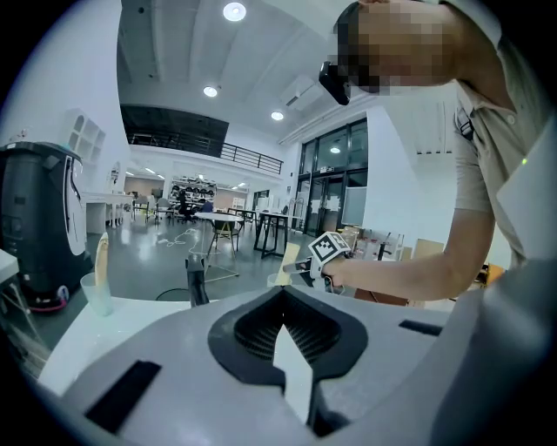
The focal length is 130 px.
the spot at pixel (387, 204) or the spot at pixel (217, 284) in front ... spot at pixel (217, 284)
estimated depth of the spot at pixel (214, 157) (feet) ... 17
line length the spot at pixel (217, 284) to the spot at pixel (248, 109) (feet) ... 24
